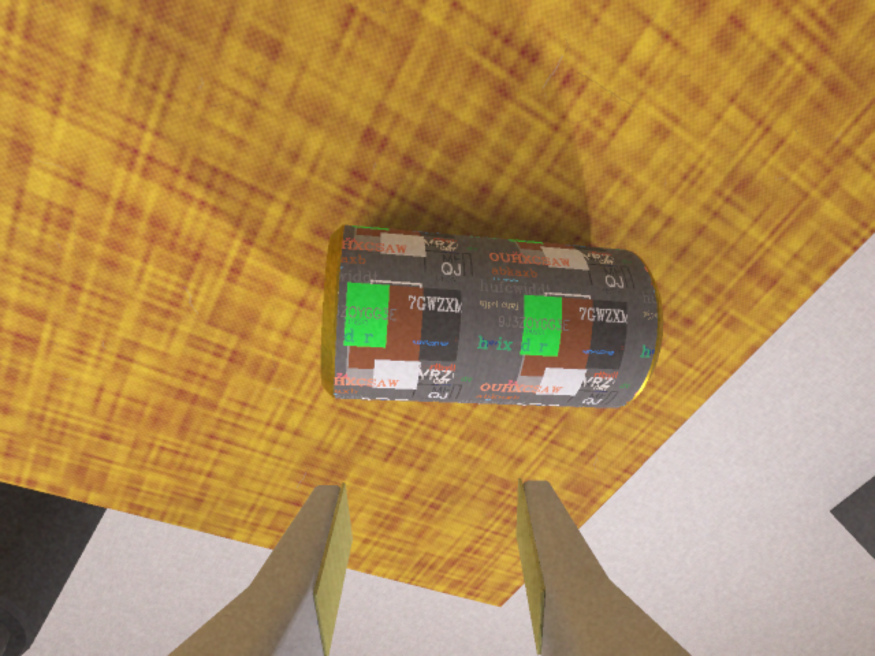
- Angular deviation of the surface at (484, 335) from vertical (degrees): 69°
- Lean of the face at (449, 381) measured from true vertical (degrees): 76°
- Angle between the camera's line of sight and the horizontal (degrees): 59°
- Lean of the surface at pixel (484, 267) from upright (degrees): 27°
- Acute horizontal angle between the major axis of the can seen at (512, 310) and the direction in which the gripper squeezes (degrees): 9°
